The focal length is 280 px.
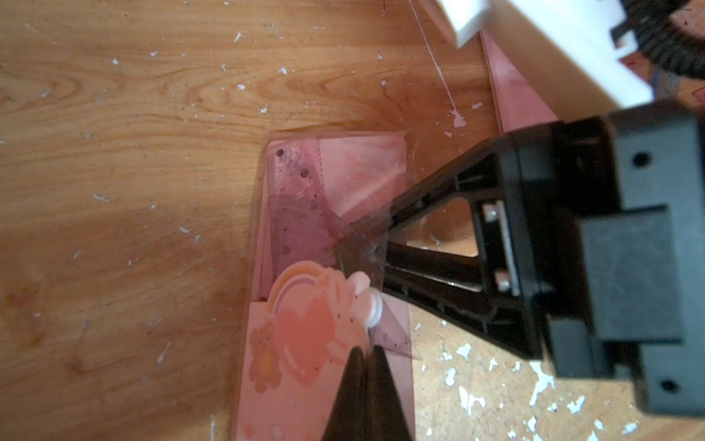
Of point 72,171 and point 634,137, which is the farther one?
point 72,171

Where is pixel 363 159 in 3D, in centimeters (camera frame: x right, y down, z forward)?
(0.7, -3.5, 17.1)

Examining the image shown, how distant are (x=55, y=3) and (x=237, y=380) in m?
0.208

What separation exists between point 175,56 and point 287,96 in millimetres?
64

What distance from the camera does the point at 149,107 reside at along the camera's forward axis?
0.152 m

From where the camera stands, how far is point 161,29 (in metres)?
0.160

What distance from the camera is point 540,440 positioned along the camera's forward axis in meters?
0.164

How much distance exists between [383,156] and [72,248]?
160 mm

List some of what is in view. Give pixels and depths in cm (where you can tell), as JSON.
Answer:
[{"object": "brown wooden table", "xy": [132, 132], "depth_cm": 14.8}, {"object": "see-through triangle ruler", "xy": [392, 344]}, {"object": "round white snap button", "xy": [371, 306]}]

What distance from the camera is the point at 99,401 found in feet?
0.425

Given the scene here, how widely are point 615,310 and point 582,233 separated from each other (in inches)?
0.76

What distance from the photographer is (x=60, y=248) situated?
0.135 m

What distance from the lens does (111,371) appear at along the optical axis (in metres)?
0.132

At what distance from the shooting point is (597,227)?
2.70 inches

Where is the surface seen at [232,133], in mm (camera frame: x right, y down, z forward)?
(-67, -46, 158)

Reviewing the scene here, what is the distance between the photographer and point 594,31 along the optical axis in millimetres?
78

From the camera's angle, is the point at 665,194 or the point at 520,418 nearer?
the point at 665,194
